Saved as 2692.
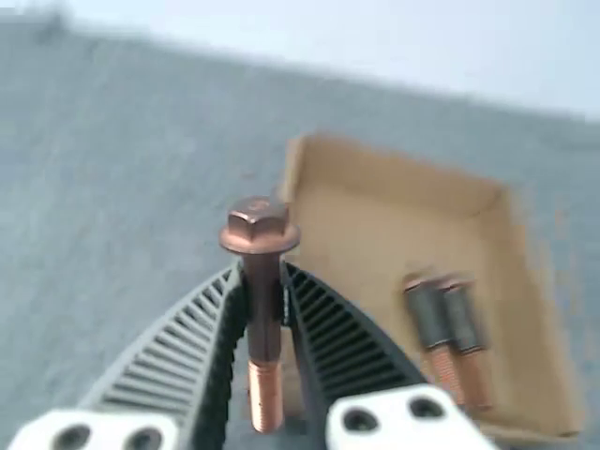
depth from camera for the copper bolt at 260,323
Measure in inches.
5 inches
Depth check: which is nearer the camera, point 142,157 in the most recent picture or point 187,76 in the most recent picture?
point 142,157 in the most recent picture
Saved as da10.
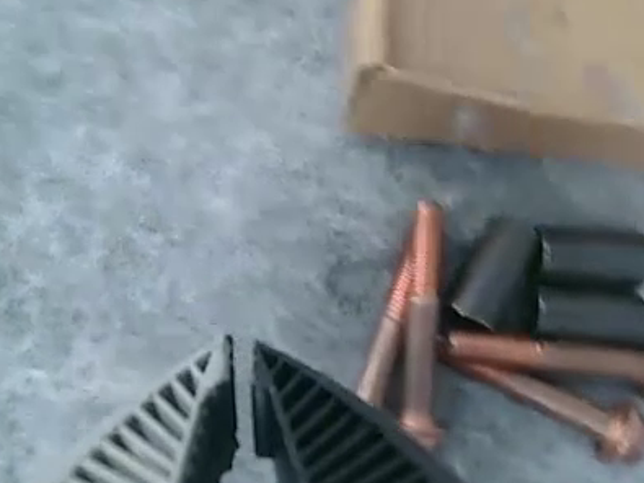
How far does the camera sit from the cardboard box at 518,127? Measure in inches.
8 inches
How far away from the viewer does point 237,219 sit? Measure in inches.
8 inches
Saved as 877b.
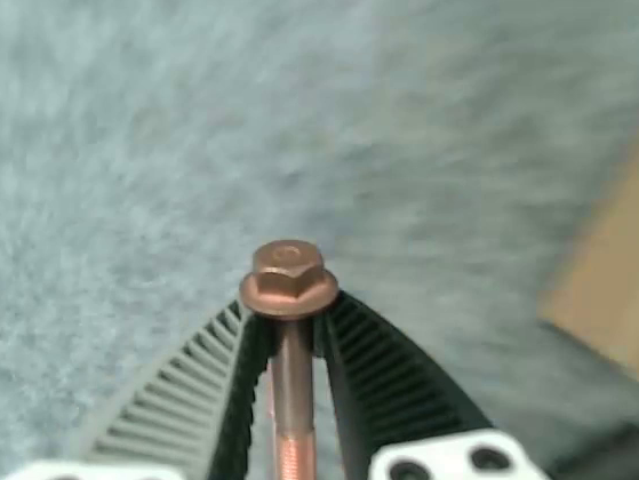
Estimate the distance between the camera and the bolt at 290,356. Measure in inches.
4 inches
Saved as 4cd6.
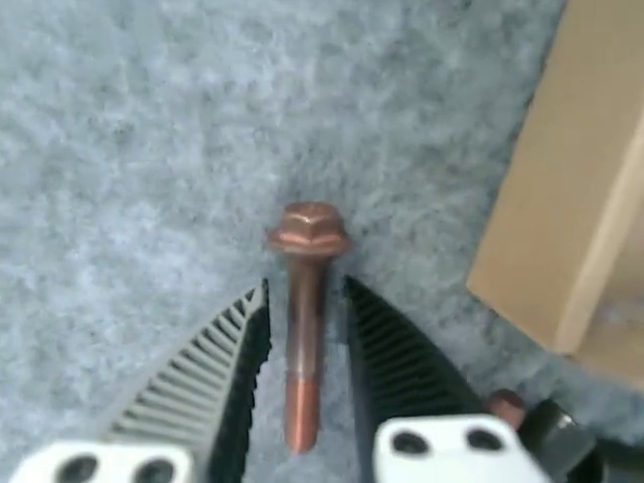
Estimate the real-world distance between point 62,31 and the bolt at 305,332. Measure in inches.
4 inches
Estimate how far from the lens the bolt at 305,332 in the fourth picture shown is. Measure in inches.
5 inches
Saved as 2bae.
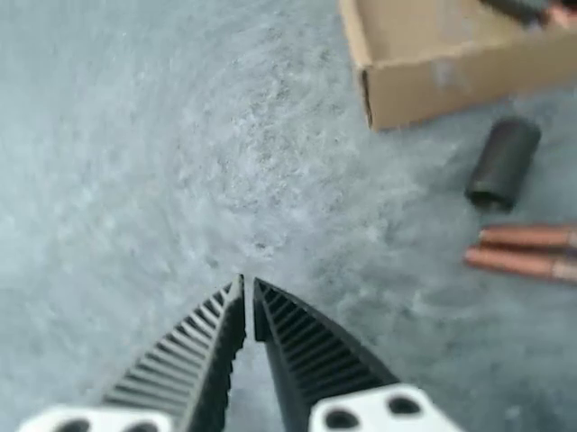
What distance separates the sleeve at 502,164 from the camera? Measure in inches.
6 inches
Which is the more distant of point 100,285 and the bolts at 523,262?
point 100,285
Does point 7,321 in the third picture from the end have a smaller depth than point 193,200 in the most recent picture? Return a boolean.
true
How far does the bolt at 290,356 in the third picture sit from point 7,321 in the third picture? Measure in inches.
4 inches
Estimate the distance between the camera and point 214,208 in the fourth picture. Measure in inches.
4 inches
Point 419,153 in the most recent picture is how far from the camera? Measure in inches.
7 inches
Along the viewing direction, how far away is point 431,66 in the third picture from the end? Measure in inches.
5 inches
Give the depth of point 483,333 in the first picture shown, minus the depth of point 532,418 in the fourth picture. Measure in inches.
4 inches
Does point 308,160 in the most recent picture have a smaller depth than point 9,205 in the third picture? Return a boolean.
false
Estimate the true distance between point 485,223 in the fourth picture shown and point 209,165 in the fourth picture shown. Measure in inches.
3 inches
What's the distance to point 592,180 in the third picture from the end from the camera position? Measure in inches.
6 inches
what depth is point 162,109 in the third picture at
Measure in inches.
6 inches
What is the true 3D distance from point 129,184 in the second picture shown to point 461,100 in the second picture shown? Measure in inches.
4 inches
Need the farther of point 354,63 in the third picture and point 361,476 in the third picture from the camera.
point 354,63 in the third picture
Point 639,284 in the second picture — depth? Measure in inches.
8 inches
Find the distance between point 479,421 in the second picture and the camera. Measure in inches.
8 inches
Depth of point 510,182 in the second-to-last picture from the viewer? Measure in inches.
5 inches
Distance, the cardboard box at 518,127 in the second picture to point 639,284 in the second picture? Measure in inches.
2 inches
